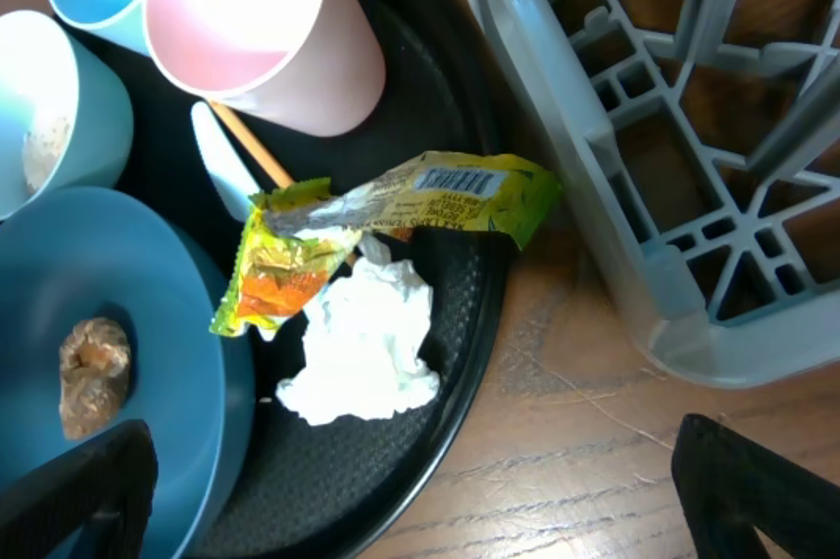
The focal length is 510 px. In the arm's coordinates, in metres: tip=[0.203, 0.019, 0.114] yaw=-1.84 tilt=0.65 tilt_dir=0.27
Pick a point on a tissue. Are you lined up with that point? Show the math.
Tissue: pixel (365, 339)
Going straight down, the gripper lands at: (525, 392)
Offset right in the image ~ -0.062 m
Offset up in the image ~ 0.021 m
Image right, in the arm's axes = (cos(yaw), sin(yaw)) = (cos(-1.84), sin(-1.84)) = (-0.266, -0.964)
Image up, in the arm's axes = (-sin(yaw), cos(yaw)) = (0.964, -0.266)
Move = offset right * image right + offset up * image up = -0.062 * (-0.266, -0.964) + 0.021 * (0.964, -0.266) = (0.037, 0.054) m
Goal = tip + move = (0.203, 0.019) + (0.037, 0.054) = (0.240, 0.073) m
Distance to move = sqrt(0.037**2 + 0.054**2) = 0.065 m
Lined up (within 0.02 m)? 0.065 >= 0.02, so no
